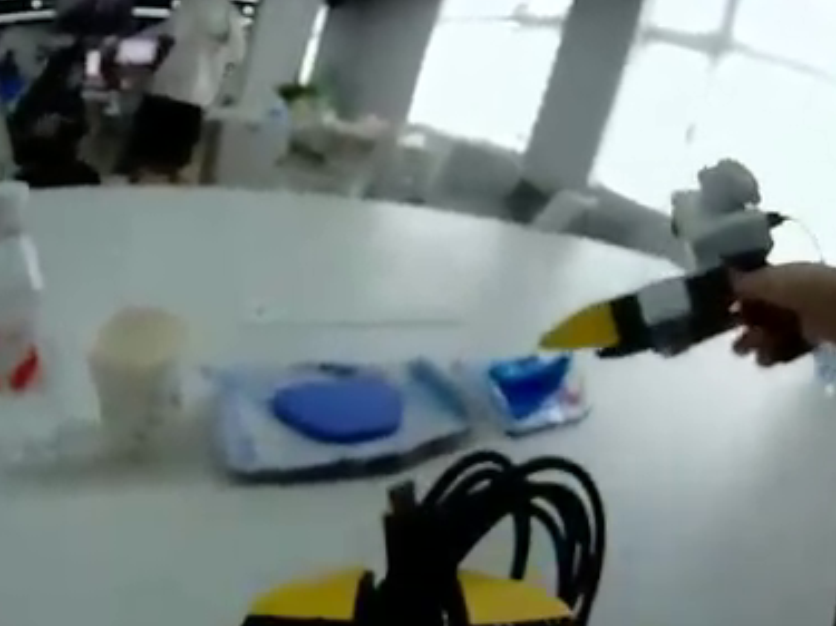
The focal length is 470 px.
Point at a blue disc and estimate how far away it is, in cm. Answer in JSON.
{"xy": [357, 406], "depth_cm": 37.0}
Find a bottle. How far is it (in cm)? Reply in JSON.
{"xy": [7, 277], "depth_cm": 17.9}
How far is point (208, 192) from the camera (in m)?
0.860
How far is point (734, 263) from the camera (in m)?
0.254
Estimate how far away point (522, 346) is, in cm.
58.2
